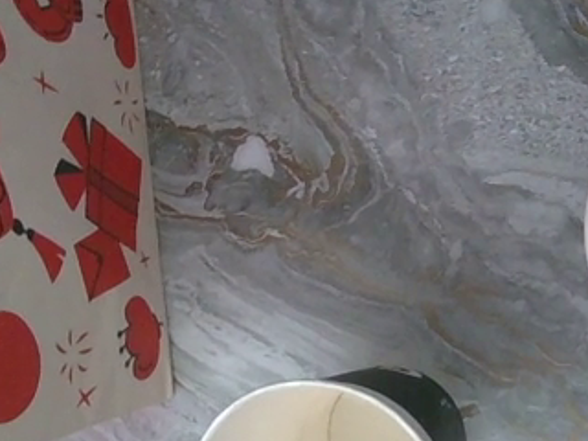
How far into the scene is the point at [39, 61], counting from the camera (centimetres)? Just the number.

29.0

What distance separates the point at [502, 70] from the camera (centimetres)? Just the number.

30.4

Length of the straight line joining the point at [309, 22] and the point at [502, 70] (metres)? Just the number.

0.092

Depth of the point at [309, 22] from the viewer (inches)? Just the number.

13.3

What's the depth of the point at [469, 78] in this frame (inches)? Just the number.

12.2

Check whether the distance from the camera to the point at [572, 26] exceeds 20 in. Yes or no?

No.

